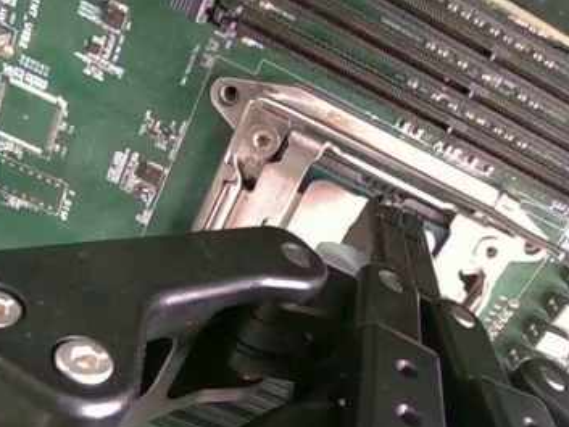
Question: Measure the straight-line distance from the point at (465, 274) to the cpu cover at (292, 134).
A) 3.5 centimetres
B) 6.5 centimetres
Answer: B)

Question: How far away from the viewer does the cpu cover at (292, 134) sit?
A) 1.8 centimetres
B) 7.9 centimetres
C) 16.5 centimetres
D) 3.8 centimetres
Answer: C)

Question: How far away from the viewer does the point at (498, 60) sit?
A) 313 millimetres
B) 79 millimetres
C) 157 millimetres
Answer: C)

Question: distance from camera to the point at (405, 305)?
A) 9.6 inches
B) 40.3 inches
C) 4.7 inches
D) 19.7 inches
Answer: C)

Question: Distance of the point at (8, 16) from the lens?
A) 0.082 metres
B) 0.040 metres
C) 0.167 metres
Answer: C)

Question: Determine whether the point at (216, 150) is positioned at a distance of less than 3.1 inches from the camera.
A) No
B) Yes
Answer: A)

